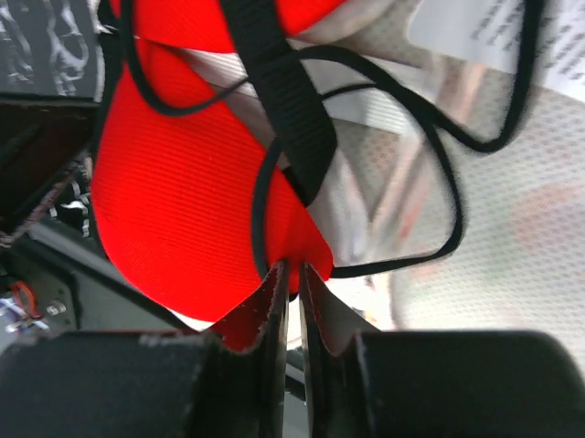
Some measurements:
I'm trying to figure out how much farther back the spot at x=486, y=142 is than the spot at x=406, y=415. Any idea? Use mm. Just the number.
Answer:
103
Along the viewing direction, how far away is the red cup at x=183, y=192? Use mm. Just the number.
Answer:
154
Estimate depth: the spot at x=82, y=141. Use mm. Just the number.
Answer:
177
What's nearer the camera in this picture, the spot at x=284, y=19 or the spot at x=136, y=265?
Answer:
spot at x=284, y=19
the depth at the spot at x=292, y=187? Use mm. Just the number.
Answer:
154
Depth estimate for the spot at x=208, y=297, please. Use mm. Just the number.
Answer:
172
